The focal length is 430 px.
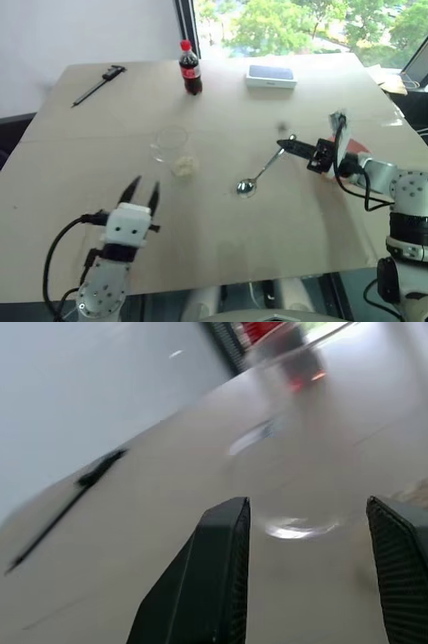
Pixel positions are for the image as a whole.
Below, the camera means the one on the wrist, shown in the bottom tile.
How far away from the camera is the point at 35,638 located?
0.338 m

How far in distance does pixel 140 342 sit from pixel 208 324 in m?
0.139

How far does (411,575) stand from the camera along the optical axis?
0.070 metres

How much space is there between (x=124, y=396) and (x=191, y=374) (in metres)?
0.139

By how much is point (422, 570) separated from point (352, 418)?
0.927 feet

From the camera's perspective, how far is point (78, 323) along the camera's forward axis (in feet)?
2.771

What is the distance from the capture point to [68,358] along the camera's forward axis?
856mm

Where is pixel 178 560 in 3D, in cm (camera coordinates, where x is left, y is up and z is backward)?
(0.6, -1.3, -7.4)

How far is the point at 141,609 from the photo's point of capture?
68mm

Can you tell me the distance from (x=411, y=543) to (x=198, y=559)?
0.119ft

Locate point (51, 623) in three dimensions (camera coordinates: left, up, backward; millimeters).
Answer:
(122, -106, -344)

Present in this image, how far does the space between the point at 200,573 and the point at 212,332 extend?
0.853 metres

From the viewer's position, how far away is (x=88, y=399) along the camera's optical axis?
87.4cm

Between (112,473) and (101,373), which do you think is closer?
(112,473)

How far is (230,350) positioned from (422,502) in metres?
0.700

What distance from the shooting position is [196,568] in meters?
0.071

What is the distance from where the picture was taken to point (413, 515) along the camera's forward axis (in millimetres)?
80

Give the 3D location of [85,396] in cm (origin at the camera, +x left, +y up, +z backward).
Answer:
(24.7, 16.9, -87.3)

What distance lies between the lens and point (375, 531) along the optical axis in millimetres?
95

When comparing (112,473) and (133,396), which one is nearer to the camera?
(112,473)
